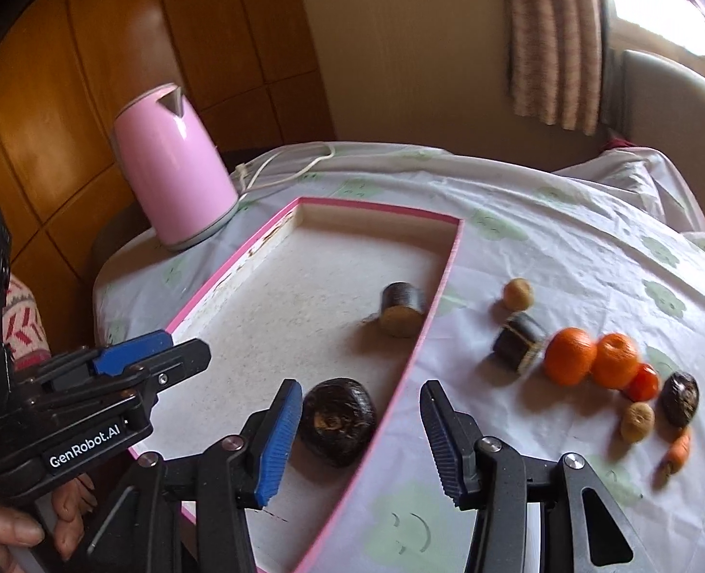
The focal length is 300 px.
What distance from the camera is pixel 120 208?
844 mm

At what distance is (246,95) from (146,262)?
44.12 inches

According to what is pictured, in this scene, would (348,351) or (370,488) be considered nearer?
(370,488)

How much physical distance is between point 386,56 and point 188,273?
137.9 centimetres

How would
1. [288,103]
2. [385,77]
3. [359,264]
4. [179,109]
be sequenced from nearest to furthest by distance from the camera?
[359,264] < [179,109] < [385,77] < [288,103]

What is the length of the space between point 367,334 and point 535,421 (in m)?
0.133

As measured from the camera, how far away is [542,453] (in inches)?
5.09

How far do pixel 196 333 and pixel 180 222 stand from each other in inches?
8.26

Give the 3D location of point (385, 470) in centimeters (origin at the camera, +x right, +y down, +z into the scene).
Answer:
(1.8, 10.3, 14.4)

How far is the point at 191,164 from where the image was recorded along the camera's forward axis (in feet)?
1.105

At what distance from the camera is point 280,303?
0.819ft

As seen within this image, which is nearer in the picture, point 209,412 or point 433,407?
point 433,407

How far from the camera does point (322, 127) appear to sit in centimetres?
156.7

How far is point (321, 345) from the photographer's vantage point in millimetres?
213

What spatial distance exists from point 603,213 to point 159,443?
0.527 m

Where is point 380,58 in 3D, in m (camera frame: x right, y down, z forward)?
(0.124, -1.121, 1.126)

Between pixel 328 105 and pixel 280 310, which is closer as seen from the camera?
pixel 280 310

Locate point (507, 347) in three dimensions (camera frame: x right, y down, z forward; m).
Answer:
(0.097, 0.037, 0.165)

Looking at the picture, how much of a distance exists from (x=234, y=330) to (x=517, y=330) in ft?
0.710

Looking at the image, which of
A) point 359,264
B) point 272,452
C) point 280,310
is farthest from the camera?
point 359,264

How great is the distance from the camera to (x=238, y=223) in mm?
395

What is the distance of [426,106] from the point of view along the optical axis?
116.6 cm

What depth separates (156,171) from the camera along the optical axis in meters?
0.313
